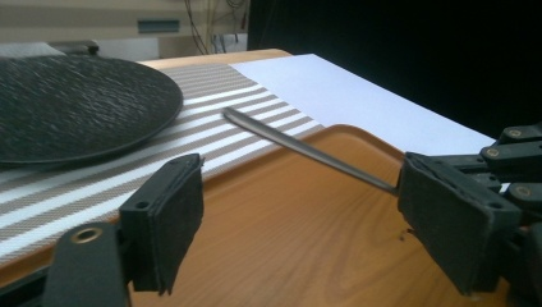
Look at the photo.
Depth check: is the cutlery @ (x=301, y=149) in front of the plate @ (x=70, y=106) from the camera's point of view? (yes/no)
Yes
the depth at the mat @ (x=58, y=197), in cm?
19.8 centimetres
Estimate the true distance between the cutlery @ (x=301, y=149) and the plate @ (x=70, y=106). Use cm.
26.8 centimetres
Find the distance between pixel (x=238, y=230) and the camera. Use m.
0.203 metres
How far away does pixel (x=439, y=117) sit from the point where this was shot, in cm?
46.3 centimetres
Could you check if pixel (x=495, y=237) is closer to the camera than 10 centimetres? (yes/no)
Yes
